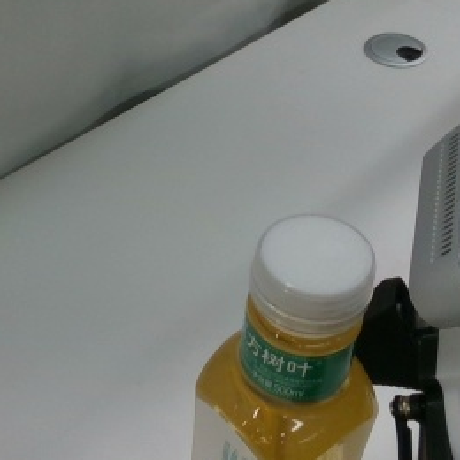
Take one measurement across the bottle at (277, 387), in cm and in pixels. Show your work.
Actual span: about 6.0 cm
Endpoints: (196, 383), (371, 392)
Span in the image = sqrt((371 - 196)^2 + (392 - 383)^2) = 175 px
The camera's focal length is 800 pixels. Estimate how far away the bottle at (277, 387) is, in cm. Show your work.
Depth = focal length * actual span / span in the image = 800 * 6.0 / 175 = 27.4 cm
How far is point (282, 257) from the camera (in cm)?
22.9
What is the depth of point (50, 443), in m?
0.42
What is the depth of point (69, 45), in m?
0.56
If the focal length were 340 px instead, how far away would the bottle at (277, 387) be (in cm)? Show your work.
Depth = focal length * actual span / span in the image = 340 * 6.0 / 175 = 11.7 cm
